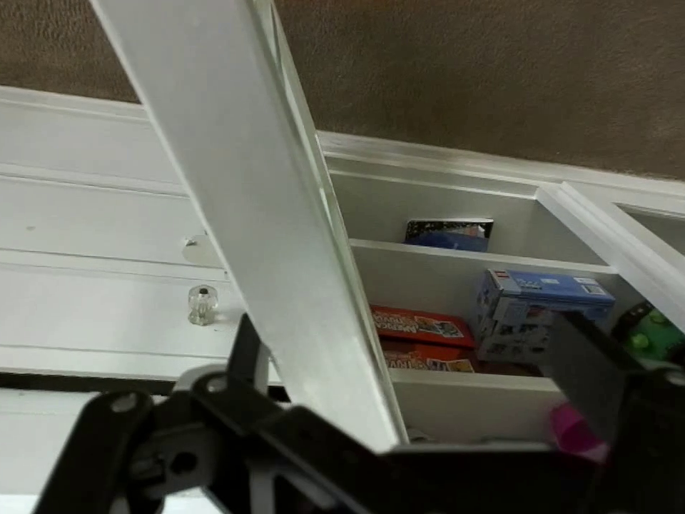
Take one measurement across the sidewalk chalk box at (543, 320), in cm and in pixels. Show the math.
Real size ≈ 15.1 cm
Edges: (541, 363), (547, 273)
Apparent size = √((547 - 541)² + (363 - 273)²) = 90 px
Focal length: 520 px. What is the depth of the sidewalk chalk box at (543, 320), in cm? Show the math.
Distance = focal length × real size / apparent size = 520 × 15.1 / 90 = 87.2 cm
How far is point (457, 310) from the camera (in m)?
0.873
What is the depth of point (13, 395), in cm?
38.9
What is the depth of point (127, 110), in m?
1.012
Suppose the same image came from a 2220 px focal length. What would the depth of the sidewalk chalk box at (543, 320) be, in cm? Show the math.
Distance = focal length × real size / apparent size = 2220 × 15.1 / 90 = 372.5 cm
